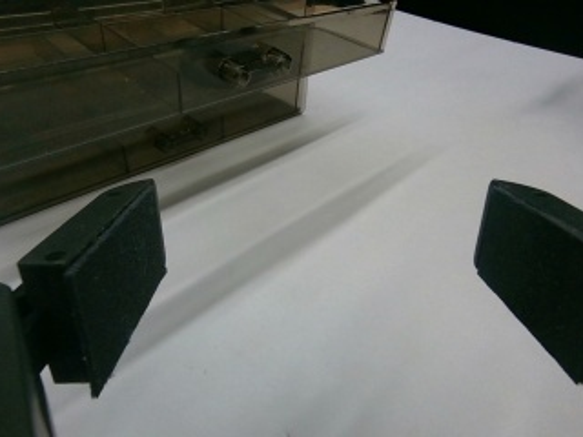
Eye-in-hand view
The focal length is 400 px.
Measured point to point, the box at column 124, row 82 and the surface at column 90, row 84 are 1.2 cm apart.
Taking depth into account, the surface at column 578, row 135 and the surface at column 104, row 70 are 37.8 cm apart.
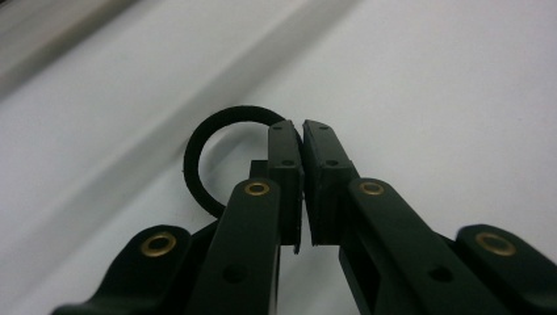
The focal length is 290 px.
Measured point to point, the surface at column 449, row 211 and the surface at column 142, row 66 are 15.0 cm apart.
Taking depth into account, the surface at column 213, row 163 and the surface at column 373, row 192 are 7.0 cm apart.
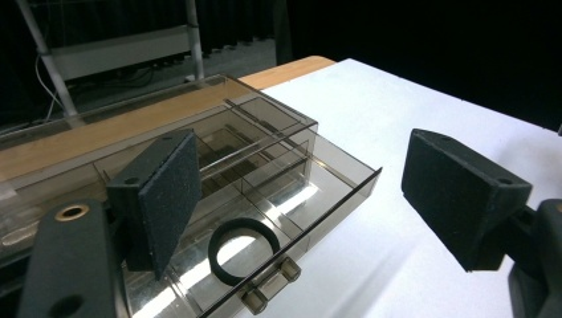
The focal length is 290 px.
Measured point to point, the surface at column 247, row 32 and the surface at column 404, row 37 are 162.6 cm apart.
Taking depth into account, the surface at column 172, row 13 and the surface at column 206, row 62 are 52.0 cm apart.
